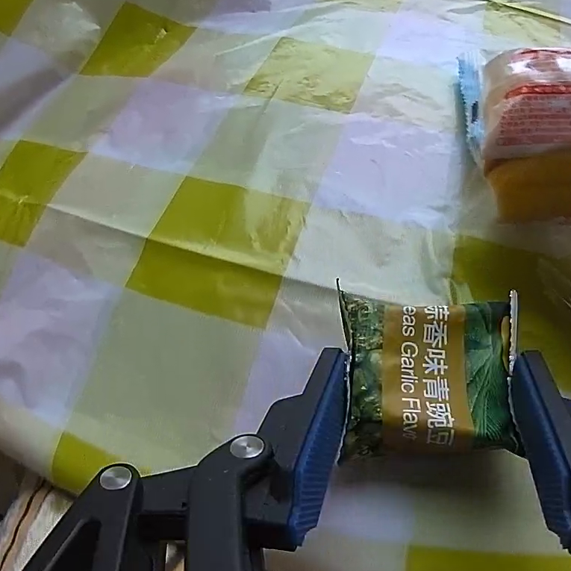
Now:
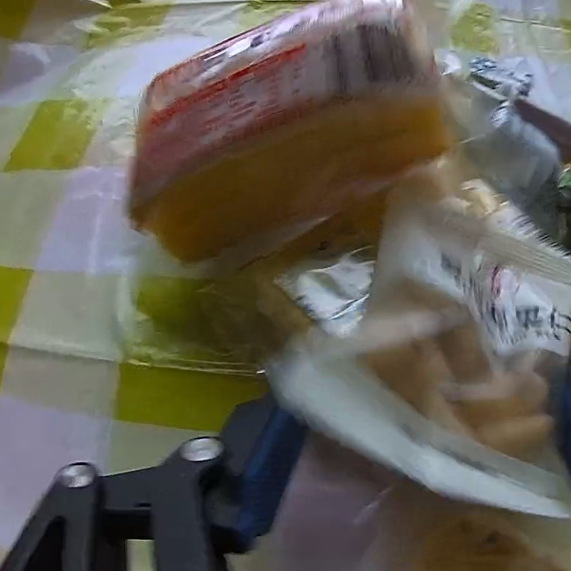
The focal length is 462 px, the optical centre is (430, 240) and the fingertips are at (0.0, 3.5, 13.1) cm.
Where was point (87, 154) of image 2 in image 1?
[358, 102]
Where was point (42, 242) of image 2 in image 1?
[320, 178]
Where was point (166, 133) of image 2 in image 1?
[550, 108]
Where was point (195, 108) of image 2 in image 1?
out of view
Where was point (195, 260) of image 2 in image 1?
[508, 221]
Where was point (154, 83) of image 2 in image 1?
[514, 58]
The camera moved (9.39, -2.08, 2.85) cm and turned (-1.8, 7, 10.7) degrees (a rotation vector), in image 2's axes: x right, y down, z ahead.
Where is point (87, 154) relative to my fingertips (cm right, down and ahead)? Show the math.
Same point in image 1: (358, 102)
Lens distortion: too large to triangulate
Depth by eye ~ 17.6 cm
Right of the camera ~ -16.6 cm
Down from the camera ~ -4.2 cm
Offset = (right, down, depth) - fingertips = (-16.6, -4.2, 17.6) - (0.0, 3.5, 13.1) = (-16.6, -7.7, 4.5) cm
Between the fingers? no
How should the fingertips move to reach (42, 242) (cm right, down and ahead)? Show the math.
Same point in image 1: (320, 178)
Lens distortion: too large to triangulate
Depth by eye ~ 14.5 cm
Right of the camera ~ -16.5 cm
Down from the camera ~ 0.1 cm
Offset = (right, down, depth) - fingertips = (-16.5, 0.1, 14.5) - (0.0, 3.5, 13.1) = (-16.5, -3.4, 1.4) cm
Between the fingers? no
